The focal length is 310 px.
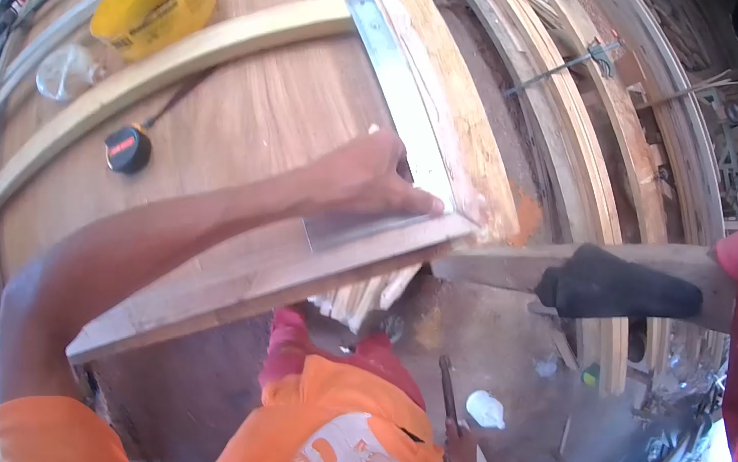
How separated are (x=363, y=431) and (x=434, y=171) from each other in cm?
32.8

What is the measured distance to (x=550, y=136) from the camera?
1.167m

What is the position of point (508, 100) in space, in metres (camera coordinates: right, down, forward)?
(0.838, -0.812, 1.629)

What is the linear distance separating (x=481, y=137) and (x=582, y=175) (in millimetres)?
1158

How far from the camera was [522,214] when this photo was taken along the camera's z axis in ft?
5.202

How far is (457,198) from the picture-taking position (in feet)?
1.044

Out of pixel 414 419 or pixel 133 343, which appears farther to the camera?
pixel 414 419

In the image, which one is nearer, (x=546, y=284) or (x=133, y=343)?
(x=133, y=343)

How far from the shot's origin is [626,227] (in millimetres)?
1465

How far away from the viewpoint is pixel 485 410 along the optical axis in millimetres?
1338

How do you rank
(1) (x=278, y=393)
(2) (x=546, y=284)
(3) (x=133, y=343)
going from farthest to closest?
(2) (x=546, y=284) > (1) (x=278, y=393) > (3) (x=133, y=343)

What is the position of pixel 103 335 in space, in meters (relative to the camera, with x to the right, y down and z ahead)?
(-0.305, 0.107, 0.241)

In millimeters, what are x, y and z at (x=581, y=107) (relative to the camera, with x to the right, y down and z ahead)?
(987, -618, 1116)

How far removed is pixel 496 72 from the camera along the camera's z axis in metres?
1.665

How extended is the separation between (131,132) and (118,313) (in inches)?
8.25

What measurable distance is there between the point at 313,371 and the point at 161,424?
1611 millimetres

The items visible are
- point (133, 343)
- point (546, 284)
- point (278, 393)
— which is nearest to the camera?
point (133, 343)

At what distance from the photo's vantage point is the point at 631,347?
1523 millimetres

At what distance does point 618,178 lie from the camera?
4.756 ft

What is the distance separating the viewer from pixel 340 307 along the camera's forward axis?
3.763 feet

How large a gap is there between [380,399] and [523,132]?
170.1cm

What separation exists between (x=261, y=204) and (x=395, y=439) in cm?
34.9
